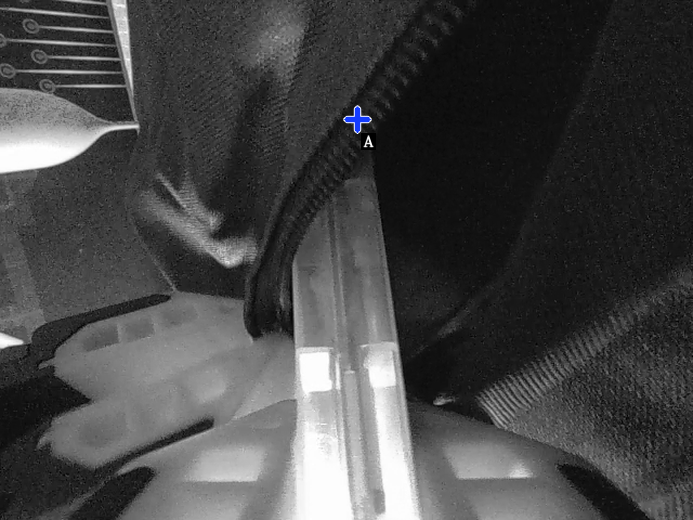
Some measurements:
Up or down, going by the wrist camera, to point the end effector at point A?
Up
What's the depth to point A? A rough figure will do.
6 cm
